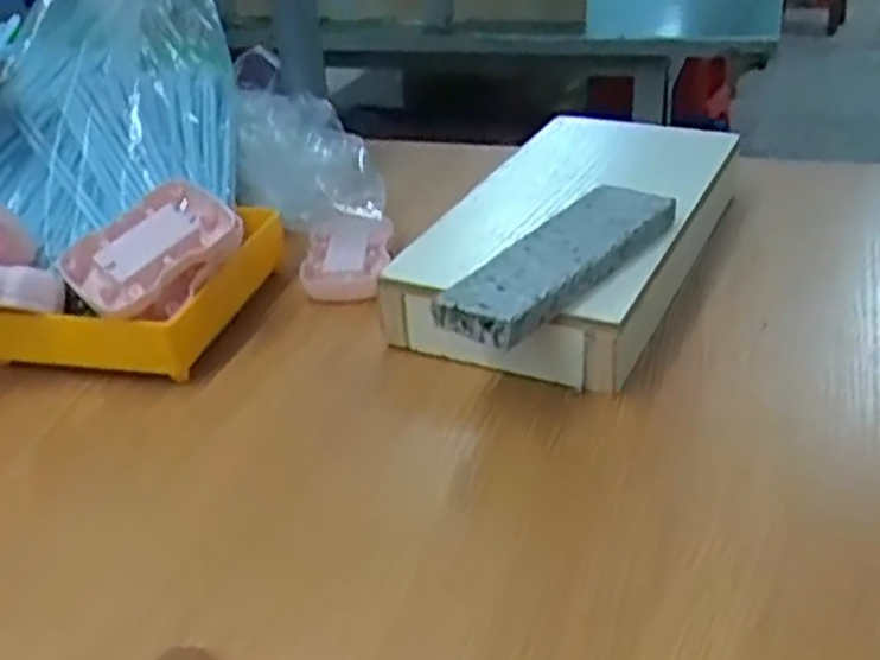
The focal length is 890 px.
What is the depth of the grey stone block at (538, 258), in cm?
45.0
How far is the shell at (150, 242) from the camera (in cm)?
48.0
